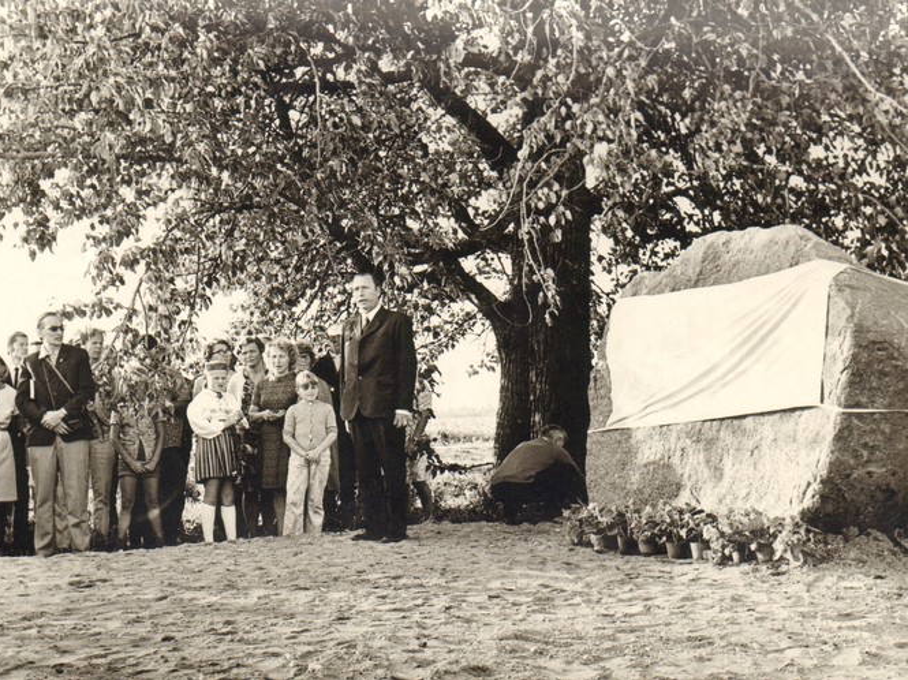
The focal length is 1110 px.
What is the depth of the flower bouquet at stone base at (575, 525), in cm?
848.4
